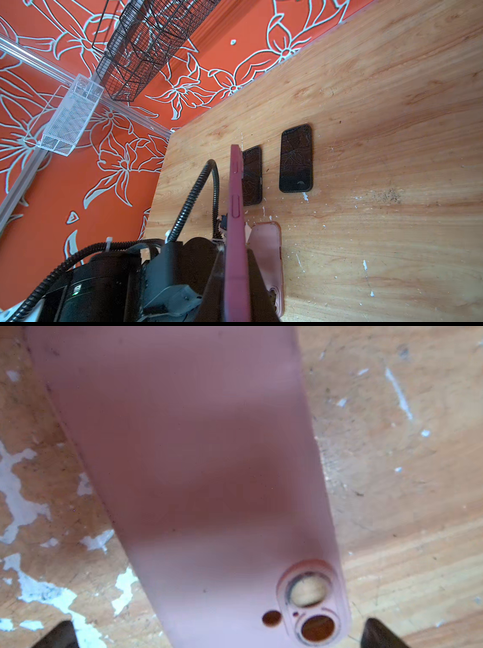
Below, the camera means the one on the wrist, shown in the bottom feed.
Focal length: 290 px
Question: What advance is still needed to bring the fingertips level with the pink phone case near (188, 456)? Tell me briefly.
Answer: Around 0.8 inches forward.

Question: Where is the pink phone case near (188, 456) left-right relative to the gripper fingers, and how far? Tell me briefly.
Answer: From here, 0.3 inches left.

Question: Vertical offset of the pink phone case near (188, 456) w.r.t. gripper axis, gripper frame. Tell me briefly.
Answer: Just 2.1 inches up.

